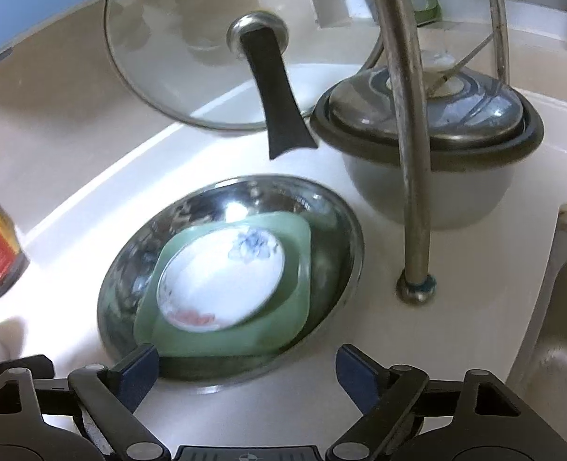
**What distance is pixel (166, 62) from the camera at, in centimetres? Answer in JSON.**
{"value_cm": 40.7}

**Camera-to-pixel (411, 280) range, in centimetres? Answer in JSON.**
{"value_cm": 22.0}

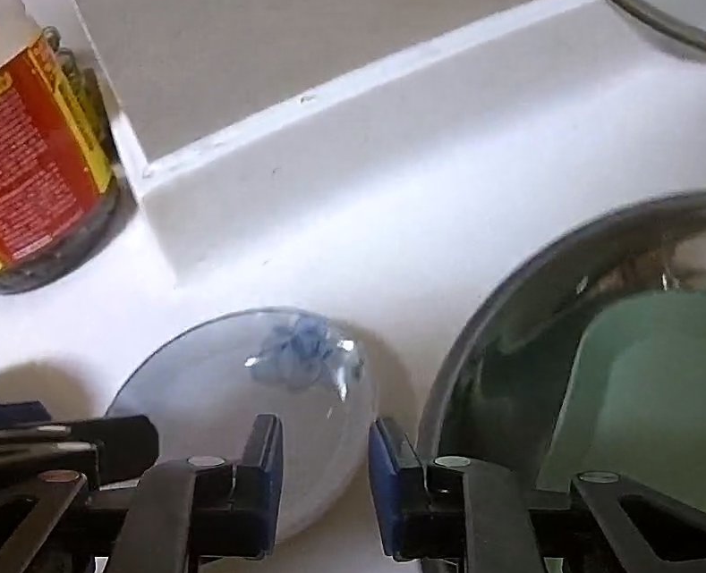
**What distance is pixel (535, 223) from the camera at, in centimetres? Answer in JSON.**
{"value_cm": 28.1}

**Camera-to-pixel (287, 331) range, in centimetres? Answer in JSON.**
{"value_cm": 24.8}

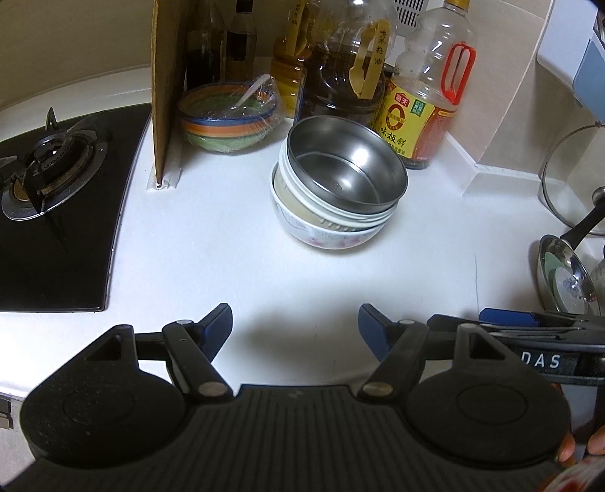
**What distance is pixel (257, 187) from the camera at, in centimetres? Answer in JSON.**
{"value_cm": 33.5}

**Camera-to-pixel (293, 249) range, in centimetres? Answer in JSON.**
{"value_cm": 28.6}

